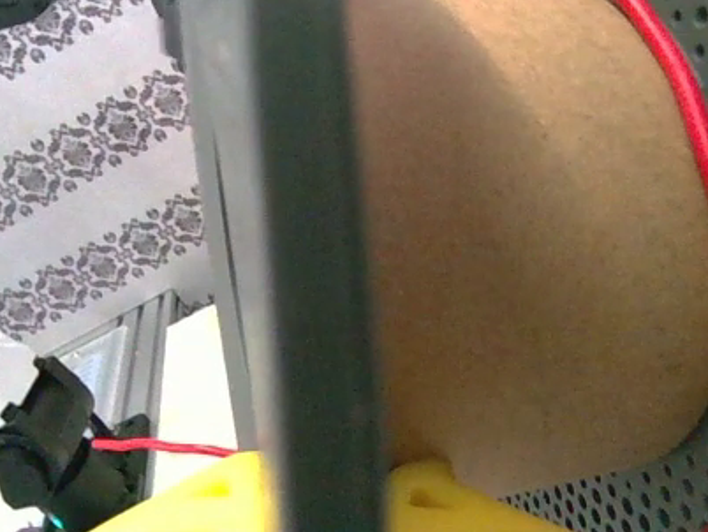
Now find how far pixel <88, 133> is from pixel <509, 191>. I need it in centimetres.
approx. 72 centimetres
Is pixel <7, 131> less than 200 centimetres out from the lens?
yes
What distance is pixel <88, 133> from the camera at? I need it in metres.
approx. 0.73 metres
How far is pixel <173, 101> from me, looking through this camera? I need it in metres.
approx. 0.73 metres
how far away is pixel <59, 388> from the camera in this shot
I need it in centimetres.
approx. 52 centimetres
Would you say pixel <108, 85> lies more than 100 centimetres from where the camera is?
no
